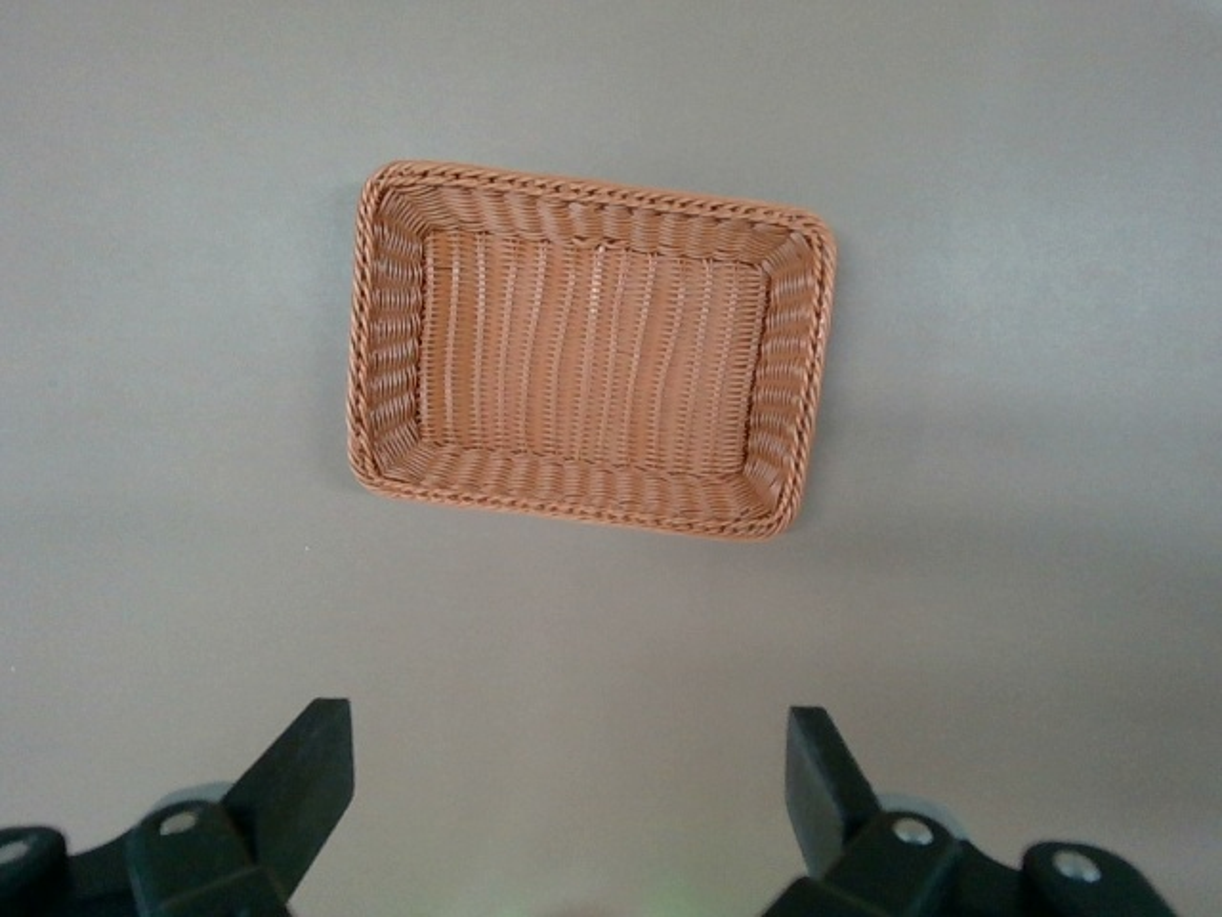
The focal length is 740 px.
> Find the true width of the empty brown wicker basket. Roughly is fine. Use a full sentence.
To fit around the empty brown wicker basket, the fingers should spread 243 mm.
> Give me a length estimate for the empty brown wicker basket. Roughly is fine. Use a full sentence.
The overall length of the empty brown wicker basket works out to 344 mm.
> Quick one: depth of the empty brown wicker basket? Roughly is fine. Use a full sentence.
The range from the camera to the empty brown wicker basket is 569 mm.
